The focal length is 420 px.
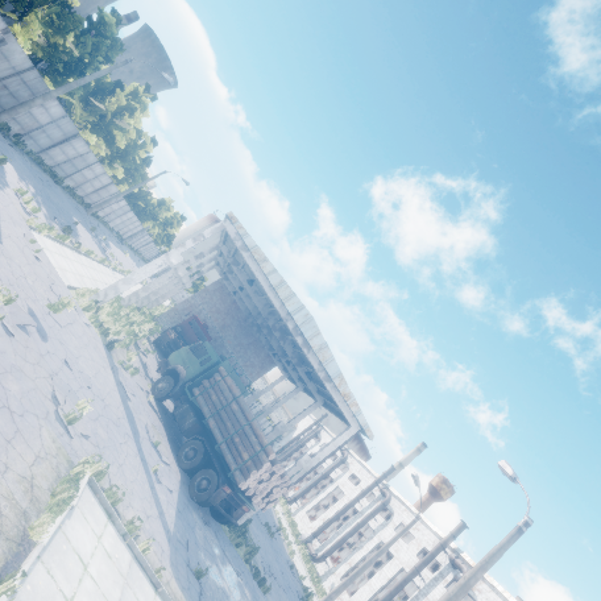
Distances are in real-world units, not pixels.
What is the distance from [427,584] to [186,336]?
1103 inches

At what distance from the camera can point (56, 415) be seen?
10.6m

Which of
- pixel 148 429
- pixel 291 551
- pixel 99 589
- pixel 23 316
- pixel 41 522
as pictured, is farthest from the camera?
pixel 291 551

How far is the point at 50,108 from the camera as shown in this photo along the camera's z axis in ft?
86.2

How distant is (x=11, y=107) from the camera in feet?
76.0

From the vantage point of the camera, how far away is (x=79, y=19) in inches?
1027

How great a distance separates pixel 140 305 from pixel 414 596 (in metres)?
31.5

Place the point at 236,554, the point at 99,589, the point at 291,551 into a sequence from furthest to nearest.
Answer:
1. the point at 291,551
2. the point at 236,554
3. the point at 99,589

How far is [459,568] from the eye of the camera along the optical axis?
3402 centimetres

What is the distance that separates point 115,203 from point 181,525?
43.0 m

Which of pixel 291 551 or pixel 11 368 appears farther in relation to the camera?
pixel 291 551

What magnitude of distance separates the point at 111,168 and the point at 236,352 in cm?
2459

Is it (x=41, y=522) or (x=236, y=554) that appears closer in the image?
(x=41, y=522)

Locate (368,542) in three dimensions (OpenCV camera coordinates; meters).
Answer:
(6.66, 23.47, 44.13)

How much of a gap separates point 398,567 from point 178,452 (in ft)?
96.3

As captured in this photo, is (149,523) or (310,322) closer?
(149,523)

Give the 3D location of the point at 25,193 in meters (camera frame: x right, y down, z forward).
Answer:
(-13.27, -5.26, 19.88)

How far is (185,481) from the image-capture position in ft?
59.9

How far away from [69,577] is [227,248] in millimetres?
23199

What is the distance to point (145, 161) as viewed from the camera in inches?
1994

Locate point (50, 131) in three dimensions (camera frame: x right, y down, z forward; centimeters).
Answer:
(-1759, -1200, 2856)

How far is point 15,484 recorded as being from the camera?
7652mm

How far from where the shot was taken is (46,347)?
12411mm
